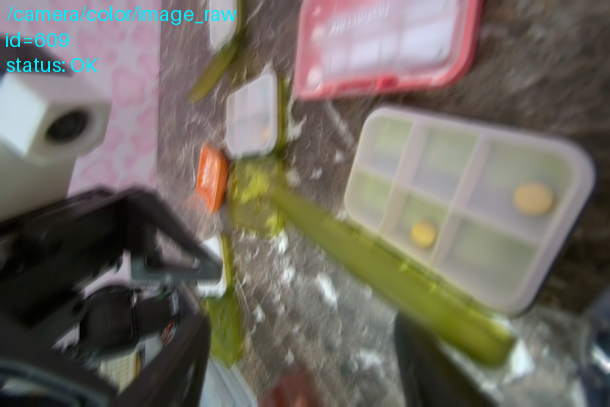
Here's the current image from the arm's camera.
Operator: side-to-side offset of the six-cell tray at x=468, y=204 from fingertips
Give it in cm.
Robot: 7.2 cm right
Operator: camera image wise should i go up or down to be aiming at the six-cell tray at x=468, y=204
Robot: up
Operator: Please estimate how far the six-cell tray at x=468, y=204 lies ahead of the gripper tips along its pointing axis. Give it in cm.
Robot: about 3.1 cm
